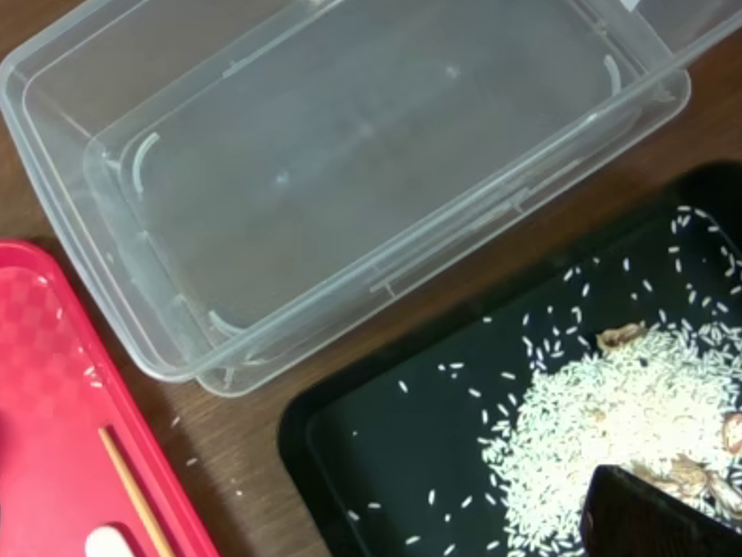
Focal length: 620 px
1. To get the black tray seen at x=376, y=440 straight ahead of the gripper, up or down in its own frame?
down
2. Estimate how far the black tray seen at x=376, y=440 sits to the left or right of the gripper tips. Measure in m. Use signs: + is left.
-0.046
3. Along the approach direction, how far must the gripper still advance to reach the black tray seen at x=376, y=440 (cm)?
18.8
